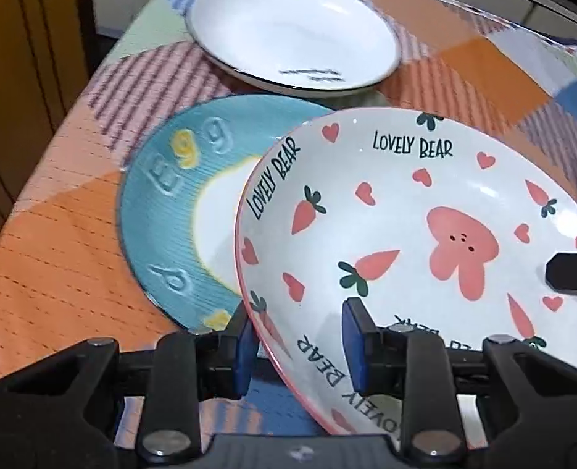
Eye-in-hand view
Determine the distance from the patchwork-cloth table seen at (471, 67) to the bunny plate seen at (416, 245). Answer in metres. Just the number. 0.362
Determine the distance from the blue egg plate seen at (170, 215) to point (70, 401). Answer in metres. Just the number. 0.220
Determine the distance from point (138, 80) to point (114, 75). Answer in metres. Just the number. 0.022
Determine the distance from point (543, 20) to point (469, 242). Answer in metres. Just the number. 1.397
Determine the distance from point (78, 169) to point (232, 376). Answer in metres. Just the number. 0.248
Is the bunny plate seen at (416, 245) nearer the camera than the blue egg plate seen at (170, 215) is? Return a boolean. true
